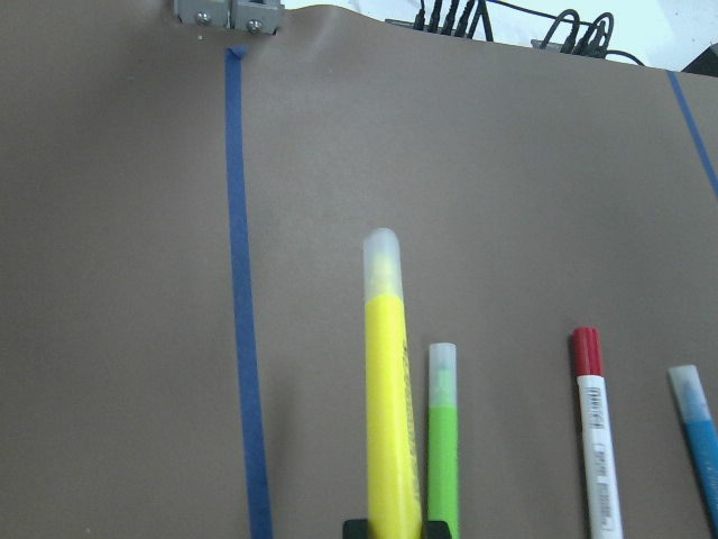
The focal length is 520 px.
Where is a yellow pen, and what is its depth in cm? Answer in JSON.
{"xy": [395, 504], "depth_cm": 14.9}
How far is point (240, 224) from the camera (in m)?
0.300
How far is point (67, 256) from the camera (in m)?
0.265
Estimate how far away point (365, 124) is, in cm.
35.4
